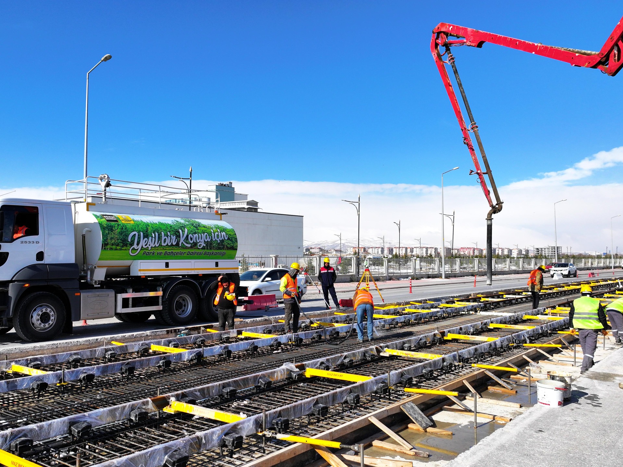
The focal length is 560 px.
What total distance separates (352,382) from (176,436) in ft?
11.2

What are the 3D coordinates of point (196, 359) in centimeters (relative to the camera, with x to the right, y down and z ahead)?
(-204, 223, 982)

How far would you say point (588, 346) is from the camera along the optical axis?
30.6 feet

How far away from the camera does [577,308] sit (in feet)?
30.4

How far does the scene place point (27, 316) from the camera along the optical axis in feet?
39.4

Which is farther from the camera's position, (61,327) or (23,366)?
(61,327)

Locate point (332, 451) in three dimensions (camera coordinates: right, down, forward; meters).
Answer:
(0.21, 2.19, 5.62)

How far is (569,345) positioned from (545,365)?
2.55 metres

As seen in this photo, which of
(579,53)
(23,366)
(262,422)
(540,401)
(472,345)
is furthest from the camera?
(579,53)

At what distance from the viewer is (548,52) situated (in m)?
16.5

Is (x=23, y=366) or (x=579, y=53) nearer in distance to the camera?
(x=23, y=366)

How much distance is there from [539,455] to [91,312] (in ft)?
36.1

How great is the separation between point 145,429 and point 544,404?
15.4 ft

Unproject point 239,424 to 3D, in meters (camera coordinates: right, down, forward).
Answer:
(-0.70, 1.84, 5.38)

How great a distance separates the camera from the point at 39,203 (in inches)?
497

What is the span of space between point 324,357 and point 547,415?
13.2 ft

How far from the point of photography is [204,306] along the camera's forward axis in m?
16.0

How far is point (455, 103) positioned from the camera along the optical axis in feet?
89.3

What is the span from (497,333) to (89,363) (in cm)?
971

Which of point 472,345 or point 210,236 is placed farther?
point 210,236

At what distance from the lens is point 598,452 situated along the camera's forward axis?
5.31 m

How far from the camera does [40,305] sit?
485 inches

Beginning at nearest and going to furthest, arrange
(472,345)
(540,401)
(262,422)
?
(262,422) → (540,401) → (472,345)
